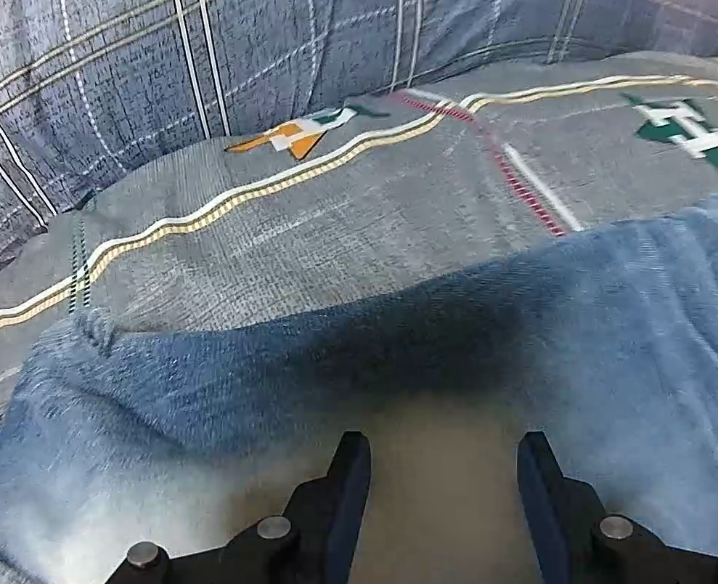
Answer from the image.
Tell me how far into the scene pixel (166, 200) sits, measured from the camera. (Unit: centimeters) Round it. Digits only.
24

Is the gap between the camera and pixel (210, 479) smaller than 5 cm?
no

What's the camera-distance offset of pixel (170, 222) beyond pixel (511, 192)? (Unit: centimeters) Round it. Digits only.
4

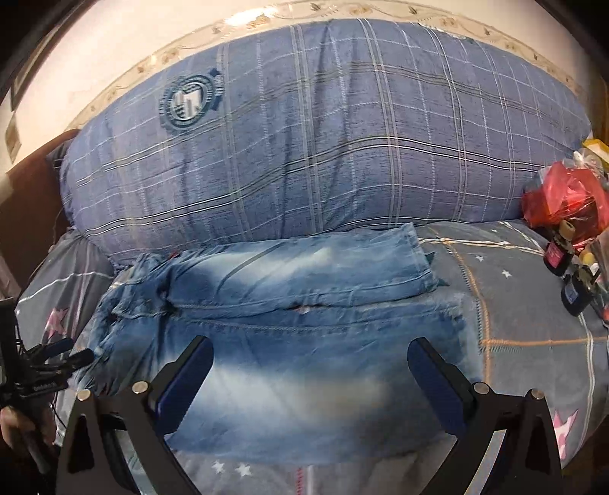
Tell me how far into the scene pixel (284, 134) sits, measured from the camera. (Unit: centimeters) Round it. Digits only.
37

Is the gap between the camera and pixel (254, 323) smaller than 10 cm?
no

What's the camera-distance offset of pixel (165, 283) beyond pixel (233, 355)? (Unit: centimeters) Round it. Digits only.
5

